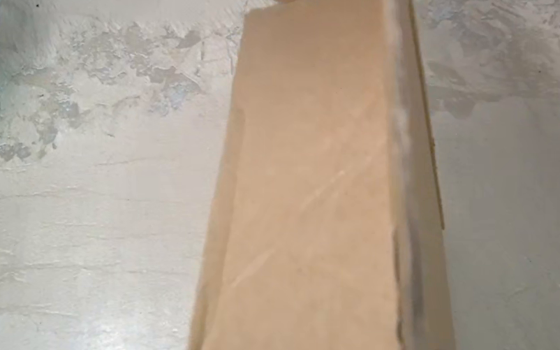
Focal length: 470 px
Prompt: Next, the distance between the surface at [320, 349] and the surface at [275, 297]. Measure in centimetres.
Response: About 1.3 centimetres.

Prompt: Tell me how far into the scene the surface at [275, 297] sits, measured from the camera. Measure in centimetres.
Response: About 9.0 centimetres.

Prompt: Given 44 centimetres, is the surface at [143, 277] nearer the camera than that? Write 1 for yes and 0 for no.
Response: 1

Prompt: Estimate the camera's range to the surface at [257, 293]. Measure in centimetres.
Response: About 9.2 centimetres.

